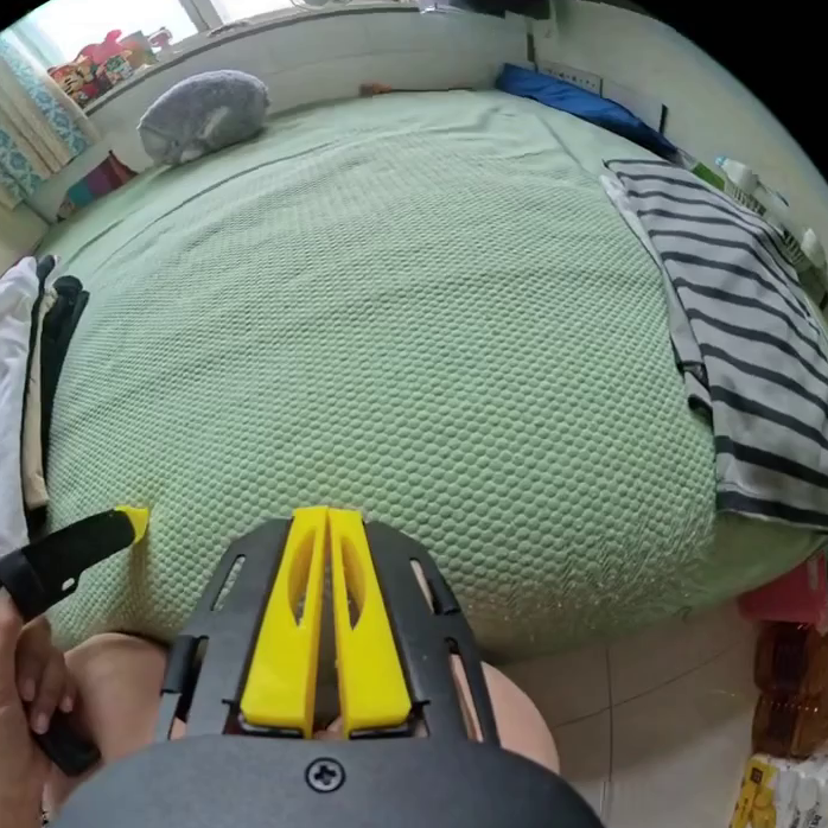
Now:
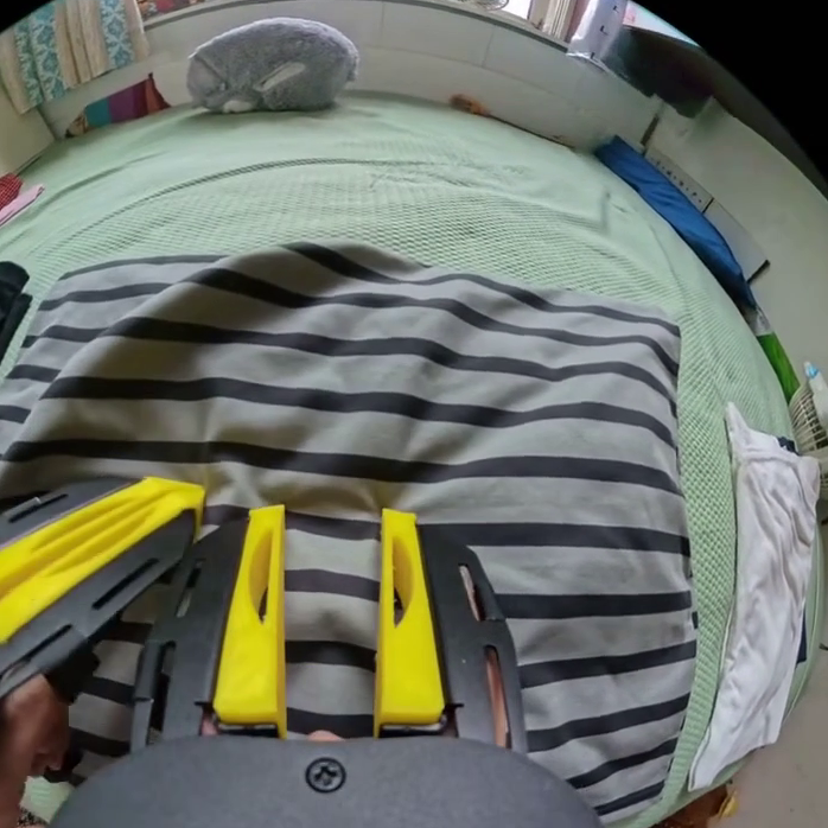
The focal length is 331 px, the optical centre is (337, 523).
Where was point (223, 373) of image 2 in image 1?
[213, 256]
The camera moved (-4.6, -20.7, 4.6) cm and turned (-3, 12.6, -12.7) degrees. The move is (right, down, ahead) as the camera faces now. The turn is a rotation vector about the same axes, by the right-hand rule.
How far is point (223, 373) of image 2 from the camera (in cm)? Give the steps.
In image 1: (213, 256)
Lens distortion: too large to triangulate
Depth by eye ≈ 15.3 cm
